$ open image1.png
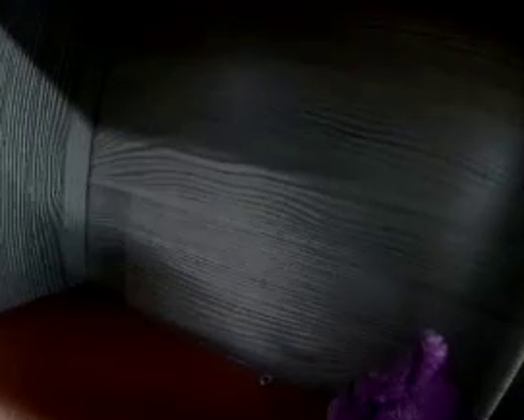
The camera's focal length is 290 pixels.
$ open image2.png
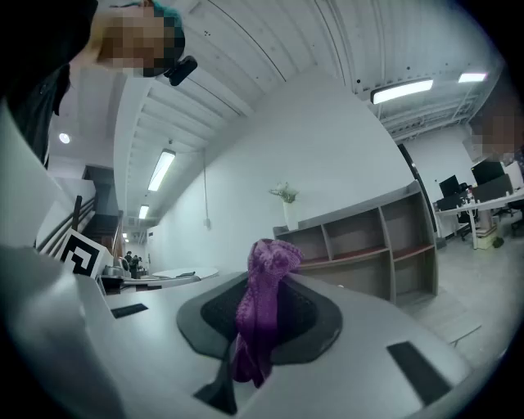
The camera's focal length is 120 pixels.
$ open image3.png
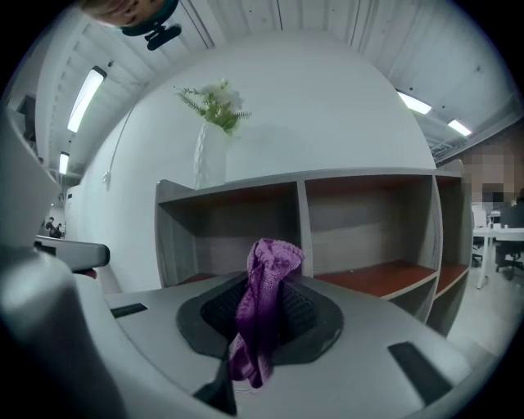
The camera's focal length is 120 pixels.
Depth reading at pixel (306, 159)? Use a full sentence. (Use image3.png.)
In camera coordinates, pixel (306, 159) has a depth of 0.318 m.
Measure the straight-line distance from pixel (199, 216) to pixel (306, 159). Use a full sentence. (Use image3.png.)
A string stretched from pixel (199, 216) to pixel (306, 159) would measure 0.356 m.
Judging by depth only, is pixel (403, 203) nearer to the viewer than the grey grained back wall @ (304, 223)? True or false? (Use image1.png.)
true
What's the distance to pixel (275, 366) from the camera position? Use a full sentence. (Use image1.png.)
Pixel (275, 366) sits 0.155 m from the camera.
